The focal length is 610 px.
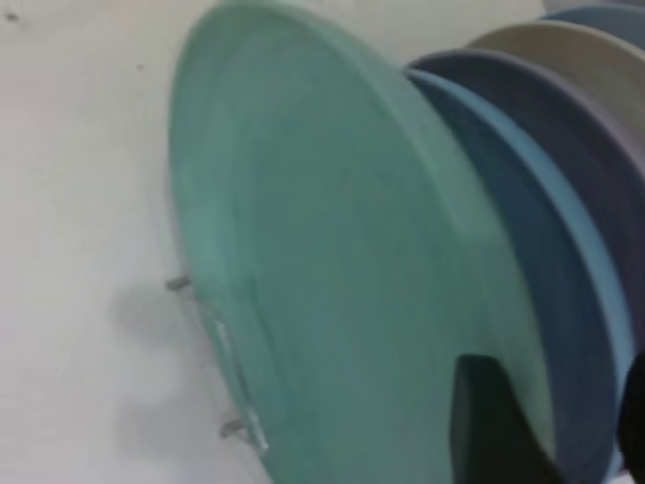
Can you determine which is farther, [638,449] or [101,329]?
[101,329]

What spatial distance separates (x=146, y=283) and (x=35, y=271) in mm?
55

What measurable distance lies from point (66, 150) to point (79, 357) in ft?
0.358

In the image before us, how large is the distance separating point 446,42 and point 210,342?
0.248m

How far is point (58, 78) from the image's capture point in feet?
1.078

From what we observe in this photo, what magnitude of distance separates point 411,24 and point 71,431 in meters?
0.316

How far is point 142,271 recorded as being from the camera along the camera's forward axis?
0.335m

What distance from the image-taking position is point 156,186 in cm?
34.1

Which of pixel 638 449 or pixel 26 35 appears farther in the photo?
pixel 26 35

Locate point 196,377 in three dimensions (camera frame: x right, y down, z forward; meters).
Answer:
(-0.067, 0.072, 0.341)

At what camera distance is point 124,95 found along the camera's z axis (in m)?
0.339

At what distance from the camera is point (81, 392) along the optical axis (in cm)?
32.1

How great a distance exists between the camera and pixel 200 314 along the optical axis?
0.340m

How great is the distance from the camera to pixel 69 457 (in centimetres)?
31.7

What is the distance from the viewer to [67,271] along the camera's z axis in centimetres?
32.3

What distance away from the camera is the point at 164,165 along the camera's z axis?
1.127ft

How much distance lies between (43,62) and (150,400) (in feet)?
0.620

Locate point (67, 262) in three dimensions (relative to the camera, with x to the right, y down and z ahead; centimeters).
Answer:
(-13.1, 0.8, 32.3)

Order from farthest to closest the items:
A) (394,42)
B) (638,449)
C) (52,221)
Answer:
(394,42) → (52,221) → (638,449)

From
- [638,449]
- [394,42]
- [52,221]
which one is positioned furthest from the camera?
[394,42]

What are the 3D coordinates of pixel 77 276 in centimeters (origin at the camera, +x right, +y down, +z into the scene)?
(-12.6, 1.6, 32.5)

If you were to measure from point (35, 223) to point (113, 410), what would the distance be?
0.106 metres
